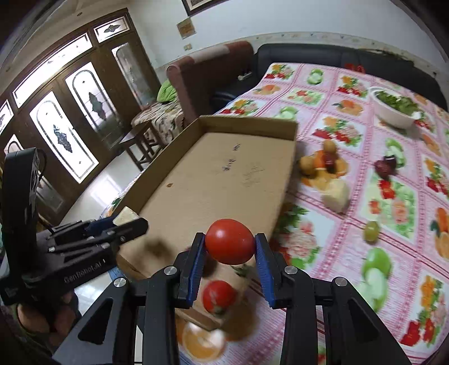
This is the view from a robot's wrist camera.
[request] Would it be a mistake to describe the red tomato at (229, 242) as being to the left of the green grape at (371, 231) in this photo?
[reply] no
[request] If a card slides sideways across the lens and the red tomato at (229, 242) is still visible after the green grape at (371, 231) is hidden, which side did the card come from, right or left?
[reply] right
